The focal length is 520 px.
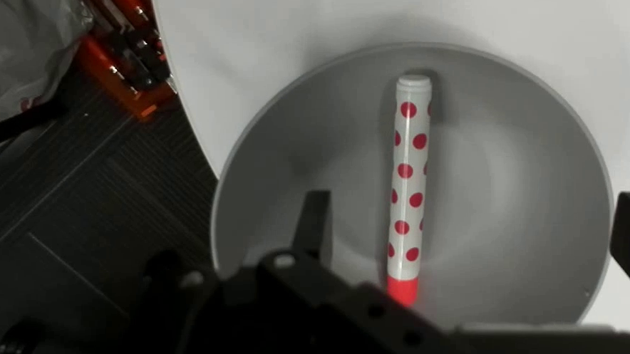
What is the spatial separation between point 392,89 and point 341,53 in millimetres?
32

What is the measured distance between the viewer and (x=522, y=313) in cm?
25.8

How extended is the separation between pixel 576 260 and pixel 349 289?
0.598ft

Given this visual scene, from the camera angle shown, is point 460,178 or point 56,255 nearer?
point 460,178

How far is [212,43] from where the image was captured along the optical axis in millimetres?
260

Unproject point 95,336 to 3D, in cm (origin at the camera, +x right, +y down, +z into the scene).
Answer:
(-48.2, 35.2, 123.9)

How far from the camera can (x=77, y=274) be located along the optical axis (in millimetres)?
1183

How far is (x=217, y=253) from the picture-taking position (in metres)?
0.218

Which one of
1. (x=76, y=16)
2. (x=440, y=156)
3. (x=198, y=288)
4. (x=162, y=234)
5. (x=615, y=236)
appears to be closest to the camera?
(x=198, y=288)

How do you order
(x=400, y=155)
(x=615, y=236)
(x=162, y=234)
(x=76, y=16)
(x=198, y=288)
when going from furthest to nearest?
(x=162, y=234) → (x=76, y=16) → (x=400, y=155) → (x=615, y=236) → (x=198, y=288)

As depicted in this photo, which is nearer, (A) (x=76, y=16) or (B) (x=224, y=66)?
(B) (x=224, y=66)

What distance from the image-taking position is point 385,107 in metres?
0.262

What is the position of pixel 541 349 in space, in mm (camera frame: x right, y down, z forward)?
(39, 30, 89)

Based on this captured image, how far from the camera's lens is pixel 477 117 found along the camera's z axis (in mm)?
262

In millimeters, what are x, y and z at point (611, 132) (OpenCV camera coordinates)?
(162, -24, 269)

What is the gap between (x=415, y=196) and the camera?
0.851 ft

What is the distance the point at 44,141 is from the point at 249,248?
98.2 cm

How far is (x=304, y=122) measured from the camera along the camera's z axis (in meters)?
0.232

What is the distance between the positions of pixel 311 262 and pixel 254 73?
16.6cm

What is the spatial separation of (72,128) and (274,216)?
937 mm

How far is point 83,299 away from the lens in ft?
3.953

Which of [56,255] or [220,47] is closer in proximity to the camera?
[220,47]

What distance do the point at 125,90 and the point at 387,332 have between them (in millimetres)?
1015
